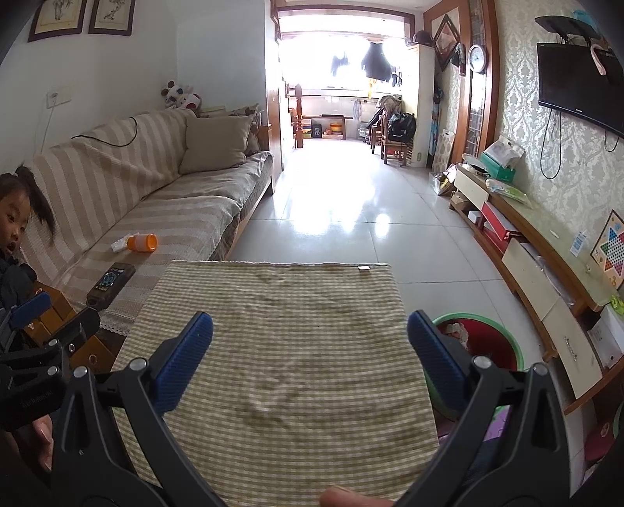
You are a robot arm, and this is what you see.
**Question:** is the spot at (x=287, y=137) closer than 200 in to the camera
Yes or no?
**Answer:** Yes

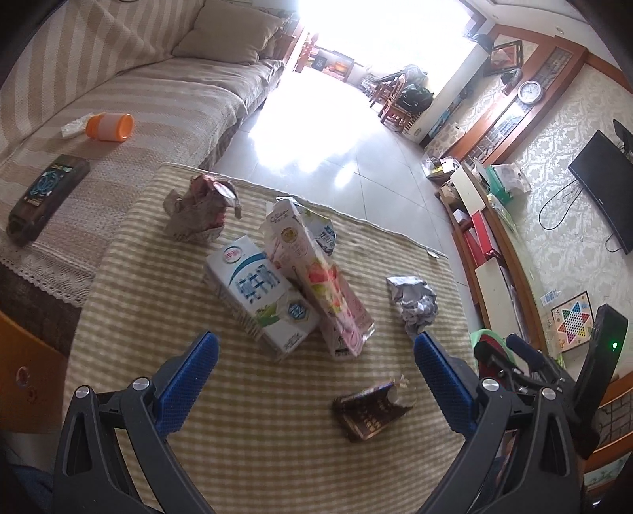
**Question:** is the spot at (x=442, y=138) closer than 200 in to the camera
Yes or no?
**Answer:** Yes

